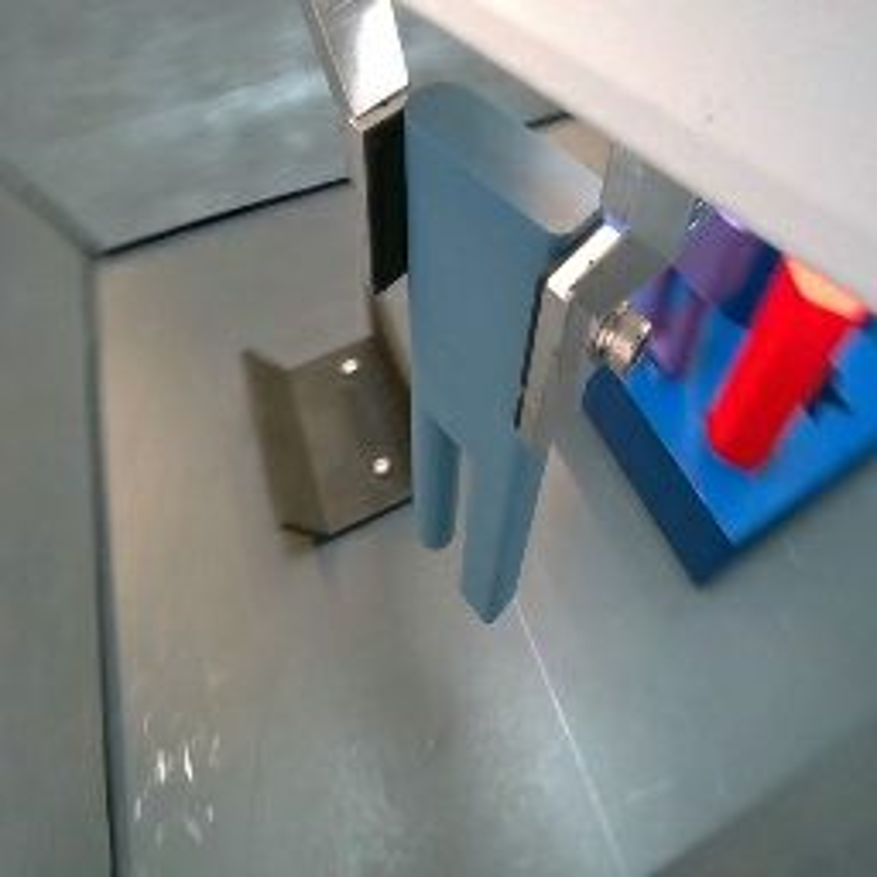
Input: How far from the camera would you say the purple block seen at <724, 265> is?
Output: 295 mm.
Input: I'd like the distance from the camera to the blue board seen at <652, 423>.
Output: 348 mm.
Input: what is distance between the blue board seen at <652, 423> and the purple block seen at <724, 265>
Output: 85 mm.
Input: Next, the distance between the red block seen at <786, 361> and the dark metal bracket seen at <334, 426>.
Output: 286 mm.
